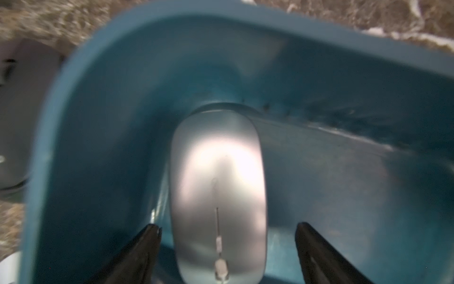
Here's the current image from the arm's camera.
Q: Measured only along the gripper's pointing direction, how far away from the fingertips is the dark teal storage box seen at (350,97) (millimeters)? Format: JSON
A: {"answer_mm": 10}
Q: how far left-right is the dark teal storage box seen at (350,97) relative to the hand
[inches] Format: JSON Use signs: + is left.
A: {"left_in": -2.2}
